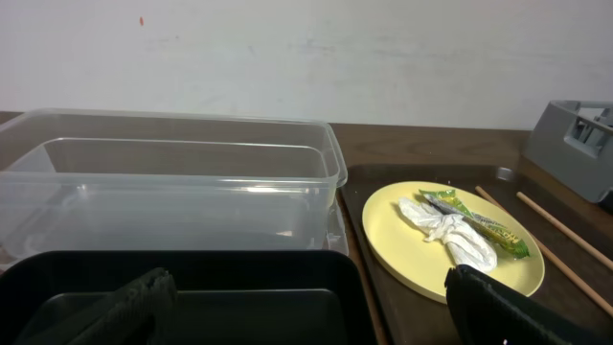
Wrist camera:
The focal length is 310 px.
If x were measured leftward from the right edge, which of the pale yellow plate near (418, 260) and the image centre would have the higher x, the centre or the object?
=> the centre
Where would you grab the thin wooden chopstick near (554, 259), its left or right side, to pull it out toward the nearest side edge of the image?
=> right
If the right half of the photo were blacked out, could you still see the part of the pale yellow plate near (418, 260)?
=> no
